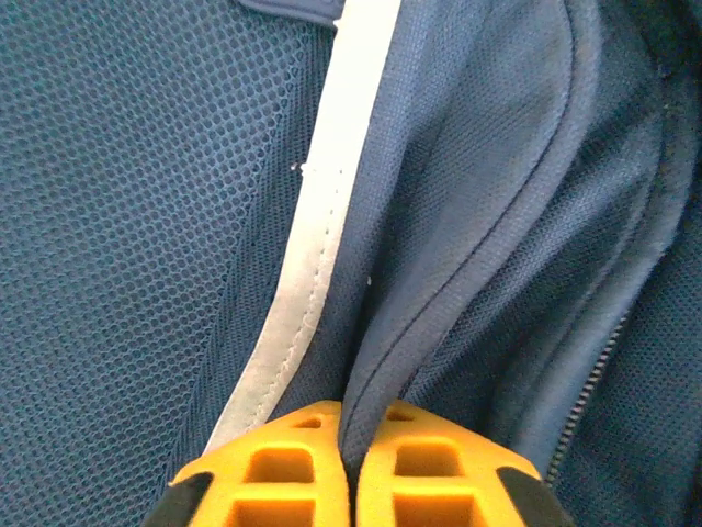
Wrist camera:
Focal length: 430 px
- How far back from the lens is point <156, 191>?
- 107 millimetres
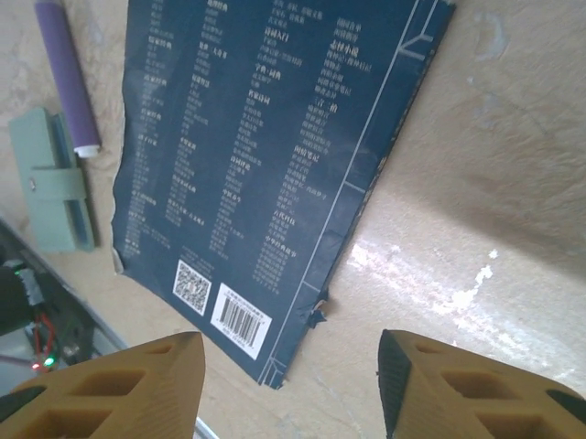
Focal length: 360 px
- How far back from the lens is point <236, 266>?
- 180 millimetres
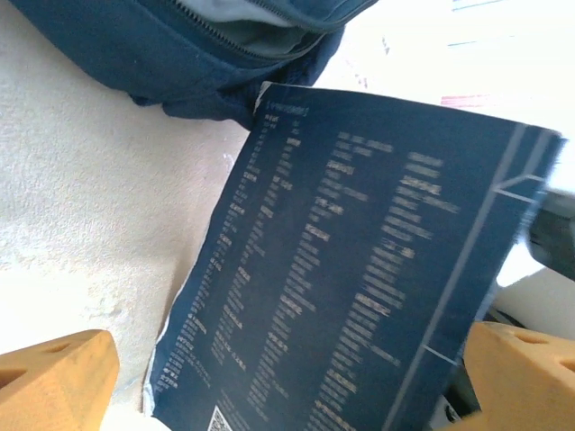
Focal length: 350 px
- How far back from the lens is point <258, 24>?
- 140 millimetres
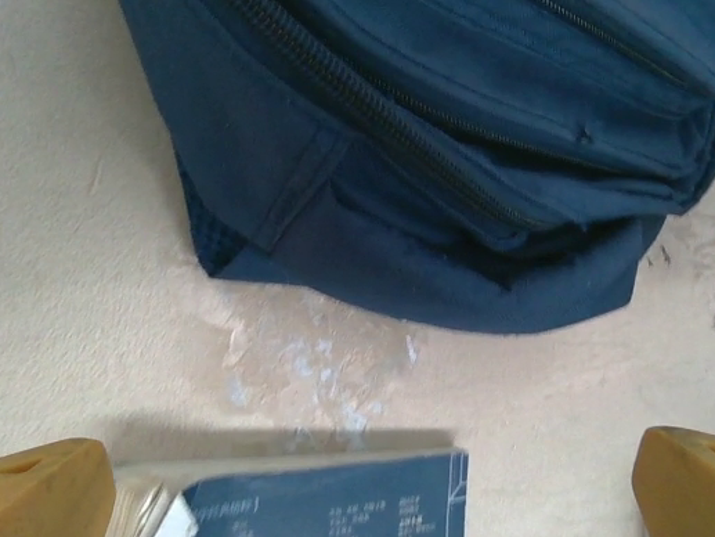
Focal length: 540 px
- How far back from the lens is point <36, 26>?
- 155 millimetres
